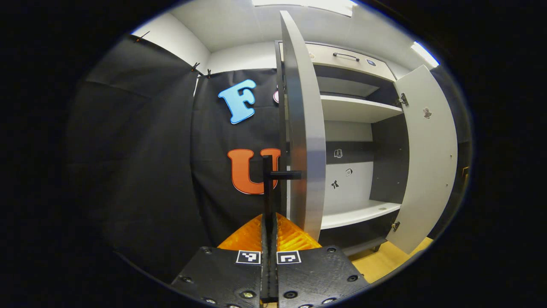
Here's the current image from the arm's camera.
> Camera distance of the spot at <311, 92>?
[A] 3.3 inches [B] 4.7 inches
B
> So how much further back is the spot at <205, 218> than the spot at <252, 251>, then?
[A] 92.2 inches [B] 49.5 inches [C] 171.5 inches [D] 26.6 inches
D
> Depth estimate for the spot at <311, 215>, please.
[A] 4.5 inches [B] 9.6 inches [C] 2.1 inches [D] 1.0 inches
A
> What's the depth of the spot at <226, 58> in this frame?
[A] 19.3 inches [B] 9.0 inches [C] 41.4 inches
C
